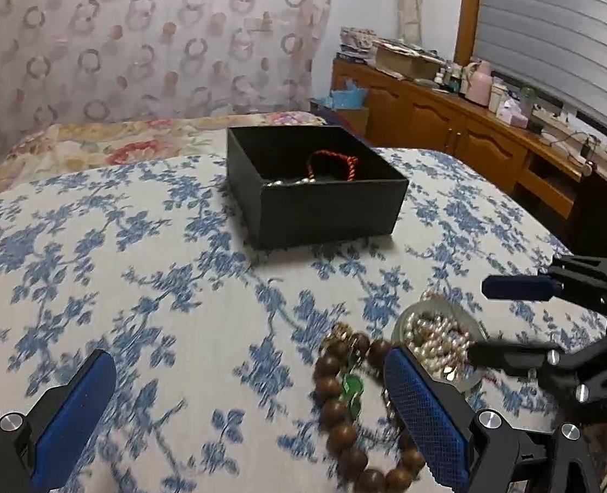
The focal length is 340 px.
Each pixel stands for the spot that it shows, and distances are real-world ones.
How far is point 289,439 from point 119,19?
211.5 centimetres

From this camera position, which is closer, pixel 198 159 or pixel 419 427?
pixel 419 427

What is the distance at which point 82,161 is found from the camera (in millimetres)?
919

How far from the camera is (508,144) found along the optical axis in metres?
1.20

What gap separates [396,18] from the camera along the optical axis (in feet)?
6.27

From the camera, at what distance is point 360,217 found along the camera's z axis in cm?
27.2

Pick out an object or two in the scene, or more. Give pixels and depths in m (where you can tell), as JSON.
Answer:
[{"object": "flowered bedspread", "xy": [121, 147], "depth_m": 1.043}, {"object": "red cord bracelet", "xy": [333, 164]}, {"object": "brown wooden bead bracelet", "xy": [351, 414]}, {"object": "black jewelry box", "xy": [314, 183], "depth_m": 0.235}, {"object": "wooden cabinet", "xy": [442, 126], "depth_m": 1.494}]

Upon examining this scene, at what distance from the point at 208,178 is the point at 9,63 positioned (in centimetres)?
201.4

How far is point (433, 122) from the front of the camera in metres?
1.54

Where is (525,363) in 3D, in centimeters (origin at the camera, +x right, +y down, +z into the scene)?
(11.5, 5.6, 13.4)

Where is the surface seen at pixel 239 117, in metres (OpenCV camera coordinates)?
(-0.262, -0.561, 1.357)

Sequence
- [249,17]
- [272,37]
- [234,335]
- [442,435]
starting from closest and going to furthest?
[442,435], [234,335], [249,17], [272,37]

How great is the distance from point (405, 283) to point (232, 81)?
2.07m

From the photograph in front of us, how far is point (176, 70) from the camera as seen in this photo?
1731mm

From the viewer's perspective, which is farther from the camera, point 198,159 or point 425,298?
point 198,159

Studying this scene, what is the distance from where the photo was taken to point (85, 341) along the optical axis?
6.44 inches

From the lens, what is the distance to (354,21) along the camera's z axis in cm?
200.9

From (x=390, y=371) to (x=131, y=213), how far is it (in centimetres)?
25.6
